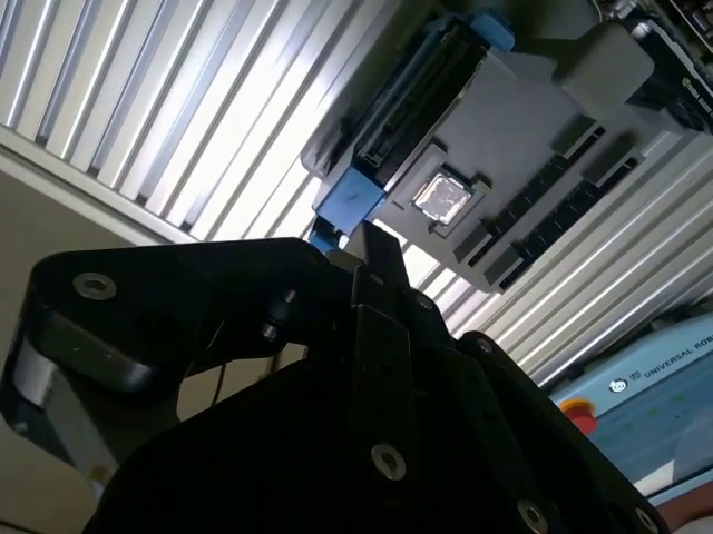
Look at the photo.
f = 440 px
The surface at [485, 46] vs the surface at [167, 310], which is nearer the lens?
The surface at [167, 310]
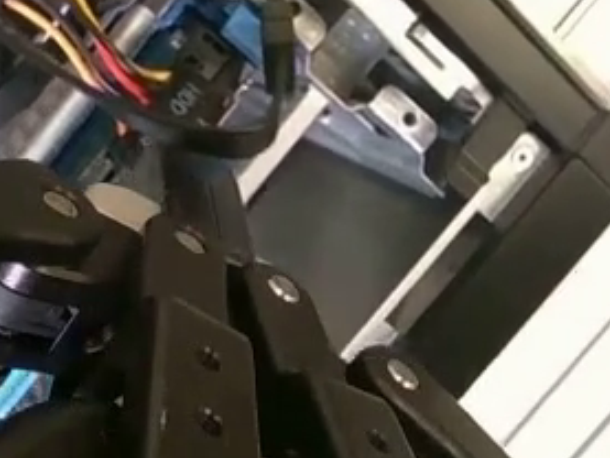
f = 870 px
The surface at [181, 382] vs the surface at [53, 36], which is nearer the lens?
The surface at [181, 382]
